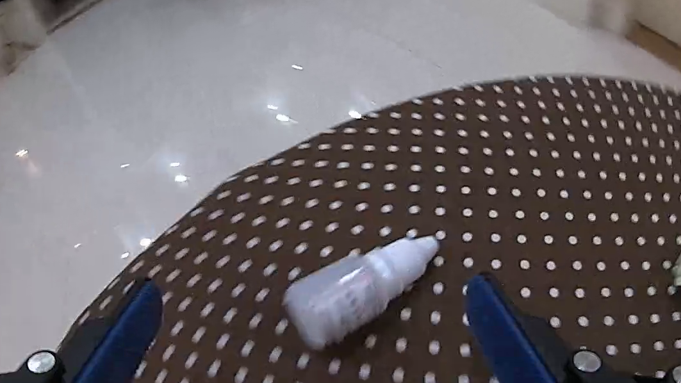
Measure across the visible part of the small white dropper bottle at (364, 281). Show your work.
Real size ≈ 2.7 cm
Opposite edges: (350, 254), (381, 315)
Size in the image = √((381 − 350)² + (315 − 254)²) = 68 px
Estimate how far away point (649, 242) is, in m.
0.13
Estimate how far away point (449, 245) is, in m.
0.17
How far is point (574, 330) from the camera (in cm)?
12.4
